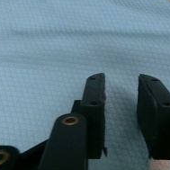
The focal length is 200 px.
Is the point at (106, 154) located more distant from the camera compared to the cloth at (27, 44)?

nope

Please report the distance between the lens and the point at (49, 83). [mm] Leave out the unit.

120

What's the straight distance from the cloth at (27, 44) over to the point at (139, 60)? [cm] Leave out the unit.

7.4

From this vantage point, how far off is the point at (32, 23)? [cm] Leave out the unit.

13.9

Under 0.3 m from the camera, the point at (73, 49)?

yep

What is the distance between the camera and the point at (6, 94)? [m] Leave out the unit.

0.120

